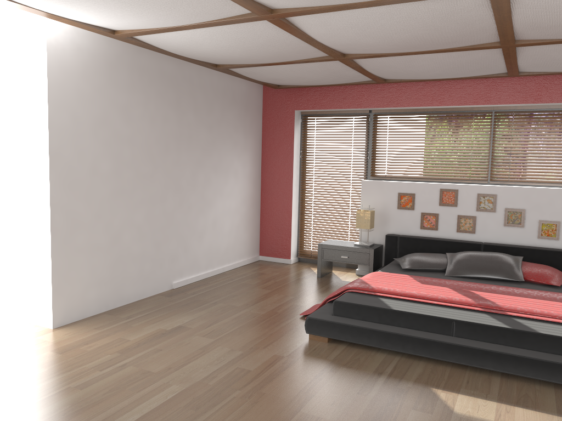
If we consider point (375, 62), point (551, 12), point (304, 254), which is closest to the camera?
point (551, 12)

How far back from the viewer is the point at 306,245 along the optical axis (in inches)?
268

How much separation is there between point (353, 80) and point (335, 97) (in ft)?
2.24

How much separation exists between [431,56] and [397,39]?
85 cm

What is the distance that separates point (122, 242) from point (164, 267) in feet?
2.24

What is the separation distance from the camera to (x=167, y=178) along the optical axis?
5.09 m

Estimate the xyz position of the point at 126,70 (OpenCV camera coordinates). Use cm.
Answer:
(-142, -129, 448)

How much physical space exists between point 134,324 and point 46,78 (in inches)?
82.8

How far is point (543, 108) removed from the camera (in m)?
5.36

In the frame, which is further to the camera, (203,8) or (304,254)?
(304,254)

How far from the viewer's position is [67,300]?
4.07m

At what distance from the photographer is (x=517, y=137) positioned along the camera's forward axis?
18.1ft

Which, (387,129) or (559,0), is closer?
(559,0)

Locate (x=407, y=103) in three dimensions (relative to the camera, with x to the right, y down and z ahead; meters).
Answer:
(1.52, -1.29, 5.86)

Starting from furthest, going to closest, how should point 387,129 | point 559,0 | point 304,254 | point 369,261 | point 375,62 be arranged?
point 304,254 → point 387,129 → point 369,261 → point 375,62 → point 559,0

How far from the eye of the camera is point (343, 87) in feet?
20.4

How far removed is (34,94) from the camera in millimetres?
3844

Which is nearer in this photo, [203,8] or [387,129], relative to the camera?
[203,8]

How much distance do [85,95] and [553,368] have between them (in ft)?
13.2

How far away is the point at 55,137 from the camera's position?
386 cm

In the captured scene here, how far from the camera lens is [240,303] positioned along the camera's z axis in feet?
15.7

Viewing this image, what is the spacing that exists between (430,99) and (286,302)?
2.95 meters

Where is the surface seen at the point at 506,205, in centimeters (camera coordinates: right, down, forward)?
(248, -5, 537)
